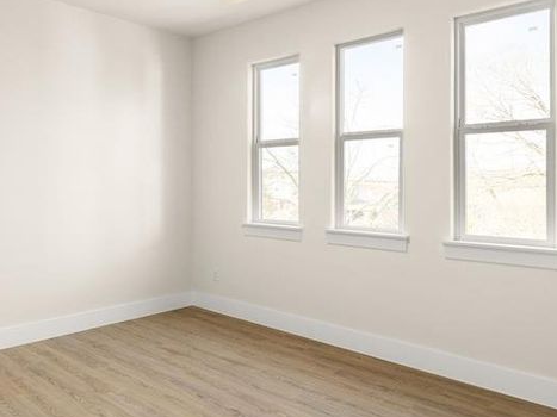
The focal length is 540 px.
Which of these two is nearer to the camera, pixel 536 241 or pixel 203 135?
pixel 536 241

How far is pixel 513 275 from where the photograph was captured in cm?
342

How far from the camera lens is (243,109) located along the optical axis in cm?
499

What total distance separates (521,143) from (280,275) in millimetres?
2180

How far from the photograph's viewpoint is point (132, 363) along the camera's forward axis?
3746 millimetres

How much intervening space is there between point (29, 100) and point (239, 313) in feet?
8.58

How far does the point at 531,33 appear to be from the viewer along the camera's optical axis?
3386mm

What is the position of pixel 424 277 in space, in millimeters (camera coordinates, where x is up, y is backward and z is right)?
(-459, -3809, 975)

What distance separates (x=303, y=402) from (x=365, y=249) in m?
1.32

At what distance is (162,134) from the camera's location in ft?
17.0

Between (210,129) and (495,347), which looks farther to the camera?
(210,129)

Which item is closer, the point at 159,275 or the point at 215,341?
the point at 215,341

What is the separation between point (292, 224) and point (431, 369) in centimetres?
160

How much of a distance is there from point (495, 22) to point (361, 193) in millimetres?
1496

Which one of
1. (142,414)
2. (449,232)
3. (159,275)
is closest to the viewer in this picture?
(142,414)

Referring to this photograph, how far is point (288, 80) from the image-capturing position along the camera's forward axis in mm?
4781

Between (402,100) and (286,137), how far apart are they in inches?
46.9

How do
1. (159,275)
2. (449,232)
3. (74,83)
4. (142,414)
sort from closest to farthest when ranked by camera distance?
1. (142,414)
2. (449,232)
3. (74,83)
4. (159,275)

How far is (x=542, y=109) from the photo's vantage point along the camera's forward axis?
3.35m

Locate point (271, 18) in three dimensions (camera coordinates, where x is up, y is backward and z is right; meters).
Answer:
(1.68, -4.70, -0.07)

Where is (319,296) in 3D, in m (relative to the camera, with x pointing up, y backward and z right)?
(-0.70, -4.43, 0.31)

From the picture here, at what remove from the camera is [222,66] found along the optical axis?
5.14 metres

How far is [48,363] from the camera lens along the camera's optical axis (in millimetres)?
3680
